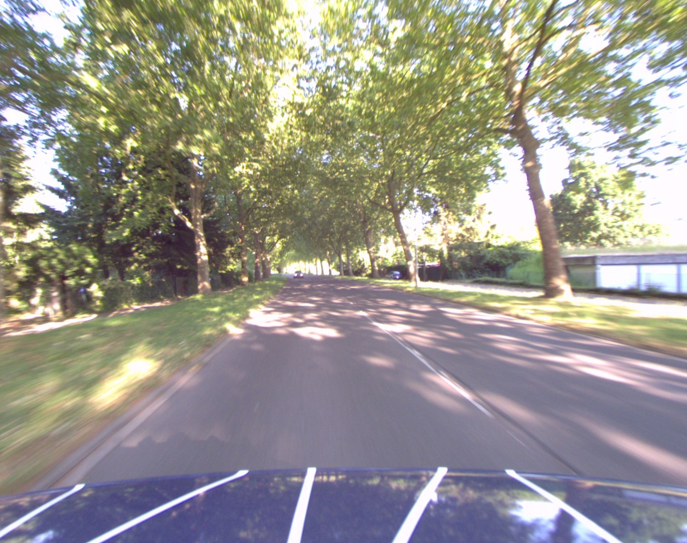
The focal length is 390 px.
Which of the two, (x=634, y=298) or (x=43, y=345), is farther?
(x=634, y=298)

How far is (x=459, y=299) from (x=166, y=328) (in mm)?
11222

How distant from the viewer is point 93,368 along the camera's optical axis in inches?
223

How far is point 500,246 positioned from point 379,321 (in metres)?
34.3

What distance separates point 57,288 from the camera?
16.5 meters

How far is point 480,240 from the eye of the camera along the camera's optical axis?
39706mm

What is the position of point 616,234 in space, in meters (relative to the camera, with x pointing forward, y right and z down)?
(46.91, 30.82, -4.21)

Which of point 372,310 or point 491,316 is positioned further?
point 372,310

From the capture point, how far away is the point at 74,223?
24.5 m

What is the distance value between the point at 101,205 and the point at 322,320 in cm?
1862

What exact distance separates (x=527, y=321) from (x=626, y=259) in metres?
22.1

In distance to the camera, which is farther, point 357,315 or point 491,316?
point 357,315

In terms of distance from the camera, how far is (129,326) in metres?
9.57

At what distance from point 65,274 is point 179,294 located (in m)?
16.9

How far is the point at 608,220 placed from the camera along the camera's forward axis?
4720 centimetres

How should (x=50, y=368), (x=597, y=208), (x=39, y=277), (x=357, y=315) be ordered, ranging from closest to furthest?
(x=50, y=368)
(x=357, y=315)
(x=39, y=277)
(x=597, y=208)

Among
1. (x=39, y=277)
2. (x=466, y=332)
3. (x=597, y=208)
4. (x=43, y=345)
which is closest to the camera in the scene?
(x=43, y=345)

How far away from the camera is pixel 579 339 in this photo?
27.9 ft

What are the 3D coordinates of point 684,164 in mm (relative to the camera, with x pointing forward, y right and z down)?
(9572, 7740, -2431)

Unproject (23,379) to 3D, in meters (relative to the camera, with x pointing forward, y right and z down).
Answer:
(4.97, -4.44, 1.50)

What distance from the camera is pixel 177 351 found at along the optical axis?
23.2ft

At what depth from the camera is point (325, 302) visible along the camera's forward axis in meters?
17.7

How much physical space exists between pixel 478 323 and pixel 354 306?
5.92m
